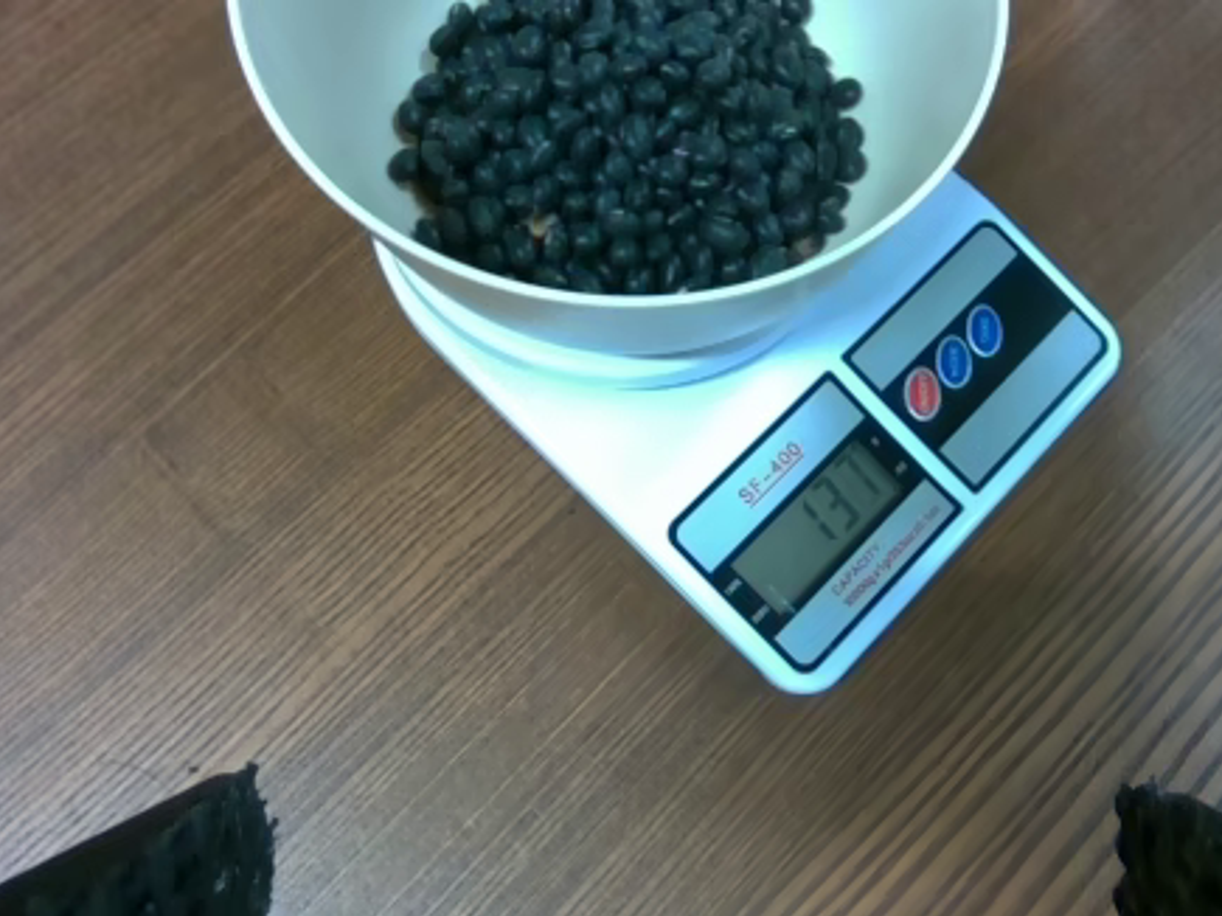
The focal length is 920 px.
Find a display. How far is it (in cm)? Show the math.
Pixel: (846, 495)
Opposite edges: (757, 592), (879, 464)
Apparent span = sqrt((879 - 757)^2 + (592 - 464)^2) = 177 px
Actual span ≈ 5.1 cm
Distance = focal length * actual span / apparent span = 920 * 5.1 / 177 = 26.5 cm
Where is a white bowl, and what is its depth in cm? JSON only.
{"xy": [335, 57], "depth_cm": 22.1}
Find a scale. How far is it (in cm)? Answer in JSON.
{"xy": [799, 459], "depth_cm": 25.8}
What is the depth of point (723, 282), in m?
0.23
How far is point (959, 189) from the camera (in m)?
0.28
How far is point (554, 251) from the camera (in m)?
0.23
